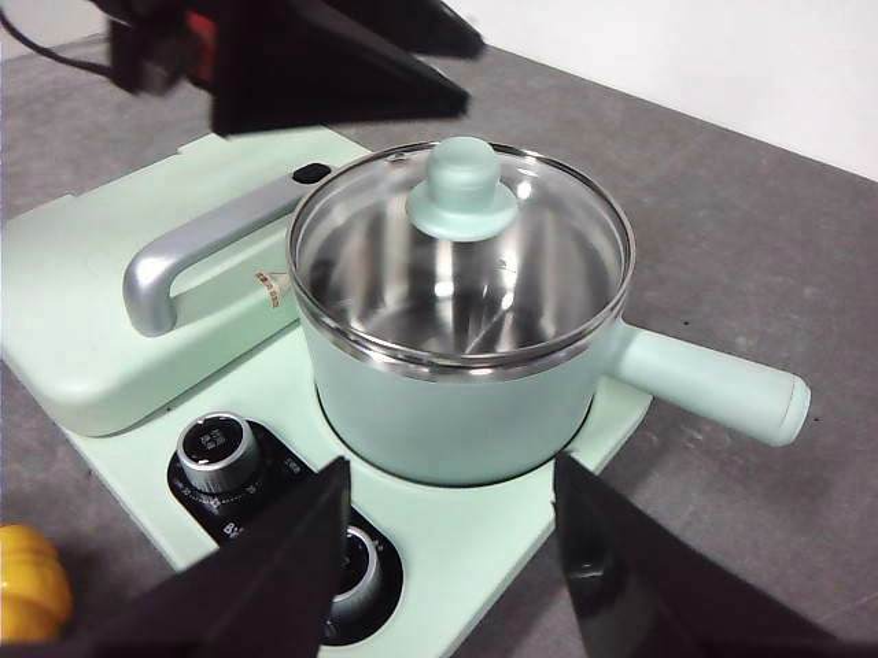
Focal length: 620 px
Forward distance along the tool axis, fingertips to the yellow pumpkin at pixel 34,590 in cm? Return JSON.
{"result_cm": 10.7}
L/R offset to the yellow pumpkin at pixel 34,590 from the tips in cm? Return JSON. Use signs: + is right.
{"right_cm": -18.3}
Up or down, going by the wrist camera, to point the end effector at the yellow pumpkin at pixel 34,590? Return JSON.
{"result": "down"}
